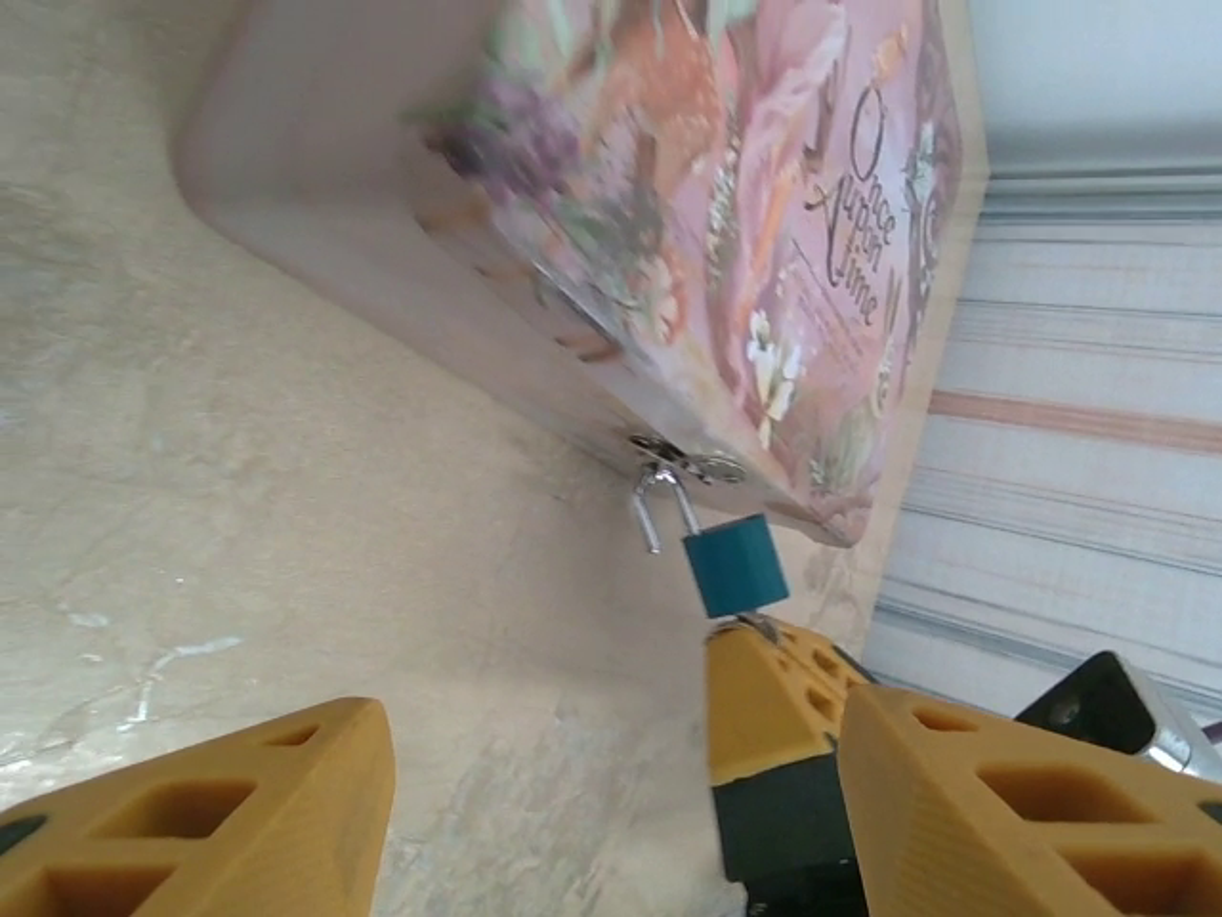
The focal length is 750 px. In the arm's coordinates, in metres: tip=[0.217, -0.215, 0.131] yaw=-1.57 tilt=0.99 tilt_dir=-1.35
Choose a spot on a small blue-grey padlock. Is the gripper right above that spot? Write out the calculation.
Small blue-grey padlock: pixel (736, 564)
Where the gripper would land: (152, 532)
Gap right in the picture ≈ 0.111 m
Gap up in the picture ≈ -0.026 m
Picture right, in the arm's axes = (cos(yaw), sin(yaw)) = (cos(-1.57), sin(-1.57)) = (0.001, -1.000)
Picture up, in the arm's axes = (-sin(yaw), cos(yaw)) = (1.000, 0.001)
Move = gap right × picture right + gap up × picture up = 0.111 × (0.001, -1.000) + (-0.026) × (1.000, 0.001) = (-0.026, -0.111) m
Goal = tip + move = (0.217, -0.215) + (-0.026, -0.111) = (0.191, -0.326) m
Length of the move = √((-0.026)² + (-0.111)²) = 0.114 m
Lined up (within 0.02 m)? 0.114 ≥ 0.02, so no
